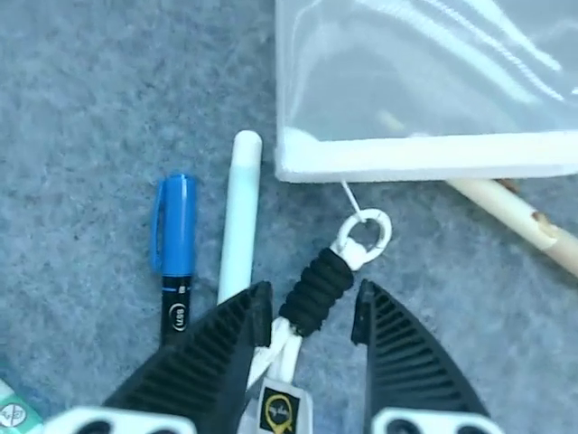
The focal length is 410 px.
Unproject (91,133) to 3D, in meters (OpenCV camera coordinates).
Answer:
(-0.089, -0.036, 0.175)

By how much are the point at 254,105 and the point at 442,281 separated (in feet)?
0.337

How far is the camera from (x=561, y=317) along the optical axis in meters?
0.154

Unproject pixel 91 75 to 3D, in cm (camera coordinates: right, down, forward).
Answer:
(-8.9, -6.1, 17.5)

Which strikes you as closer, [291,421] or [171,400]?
[171,400]

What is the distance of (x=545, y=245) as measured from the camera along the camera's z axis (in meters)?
0.149

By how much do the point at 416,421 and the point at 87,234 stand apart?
154 millimetres

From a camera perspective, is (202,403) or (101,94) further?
(101,94)

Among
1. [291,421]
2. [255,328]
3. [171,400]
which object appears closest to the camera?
[171,400]

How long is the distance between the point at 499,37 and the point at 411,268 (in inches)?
3.76

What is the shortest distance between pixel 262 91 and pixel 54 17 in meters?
0.098

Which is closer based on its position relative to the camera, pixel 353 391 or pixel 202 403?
pixel 202 403

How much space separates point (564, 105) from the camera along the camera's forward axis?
15.5cm

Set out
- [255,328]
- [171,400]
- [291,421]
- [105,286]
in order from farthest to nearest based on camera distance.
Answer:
[105,286], [291,421], [255,328], [171,400]

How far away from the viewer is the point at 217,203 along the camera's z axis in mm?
169

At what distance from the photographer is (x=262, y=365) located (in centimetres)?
14.9

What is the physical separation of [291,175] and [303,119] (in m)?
0.035

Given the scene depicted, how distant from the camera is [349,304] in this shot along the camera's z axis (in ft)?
0.533

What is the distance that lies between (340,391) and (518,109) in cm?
13.0

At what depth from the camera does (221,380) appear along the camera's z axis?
8.8cm

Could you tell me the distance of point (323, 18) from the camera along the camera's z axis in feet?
0.540

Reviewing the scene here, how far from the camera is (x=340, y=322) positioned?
163mm

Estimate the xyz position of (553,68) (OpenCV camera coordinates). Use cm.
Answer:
(9.7, -5.7, 15.6)
